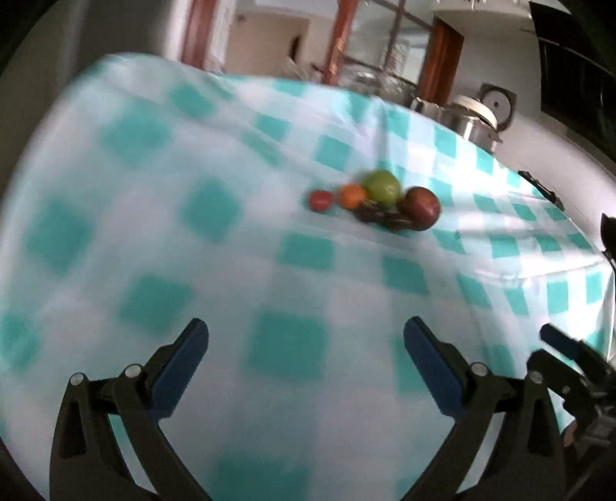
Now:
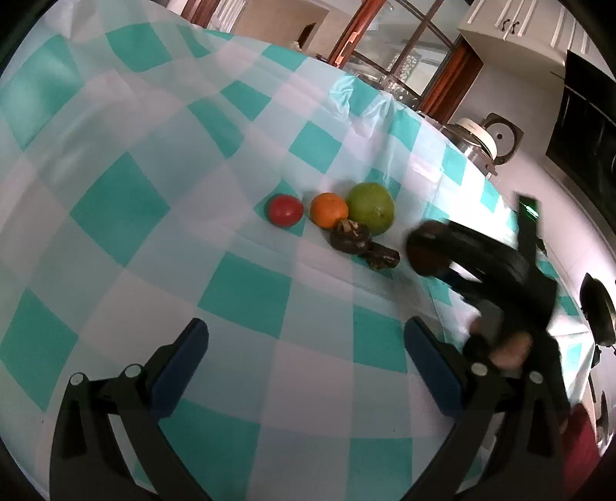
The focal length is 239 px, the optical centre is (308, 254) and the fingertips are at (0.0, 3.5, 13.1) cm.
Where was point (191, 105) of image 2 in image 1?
[235, 137]
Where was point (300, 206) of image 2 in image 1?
[329, 196]
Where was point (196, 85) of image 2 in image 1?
[234, 123]
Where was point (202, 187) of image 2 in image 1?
[258, 191]
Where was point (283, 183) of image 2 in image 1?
[314, 181]
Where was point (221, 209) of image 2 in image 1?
[274, 205]
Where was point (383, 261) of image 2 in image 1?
[400, 225]
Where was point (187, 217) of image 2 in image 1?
[251, 213]
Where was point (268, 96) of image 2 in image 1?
[287, 120]
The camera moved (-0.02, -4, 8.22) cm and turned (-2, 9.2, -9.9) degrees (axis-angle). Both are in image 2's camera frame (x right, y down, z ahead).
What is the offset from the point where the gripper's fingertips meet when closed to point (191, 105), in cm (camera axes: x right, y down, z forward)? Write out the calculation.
Match in image 1: (235, 137)
Lens distortion: too large to triangulate
Depth ≈ 13.3 cm
Right of the camera ≈ -8.5 cm
Down from the camera ≈ -10.8 cm
From the fingertips = (right, down, depth) - fingertips = (-8.5, -10.8, 13.3) - (0.0, 3.5, 13.1) = (-8.5, -14.3, 0.2) cm
Would the fingertips close on that exact spot? no
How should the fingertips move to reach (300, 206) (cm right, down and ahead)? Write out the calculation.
Match in image 1: (329, 196)
Lens distortion: too large to triangulate
Depth ≈ 21.6 cm
Right of the camera = (x - centre x) × depth / focal length = (300 - 308) × 21.6 / 239 = -0.7 cm
Down from the camera = (y - centre y) × depth / focal length = (206 - 254) × 21.6 / 239 = -4.3 cm
From the fingertips = (right, down, depth) - fingertips = (-0.7, -4.3, 21.6) - (0.0, 3.5, 13.1) = (-0.7, -7.8, 8.5) cm
Would the fingertips close on that exact spot? no
